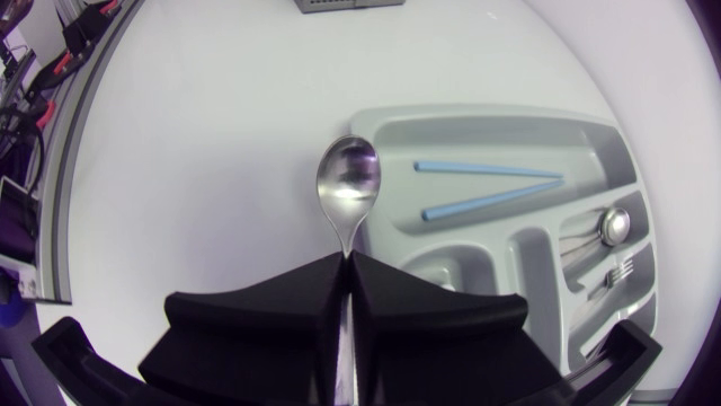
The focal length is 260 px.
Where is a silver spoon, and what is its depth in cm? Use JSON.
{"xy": [347, 182], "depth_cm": 10.5}
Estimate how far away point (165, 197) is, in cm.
15.6
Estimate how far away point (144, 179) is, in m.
0.159
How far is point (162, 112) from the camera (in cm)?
18.2
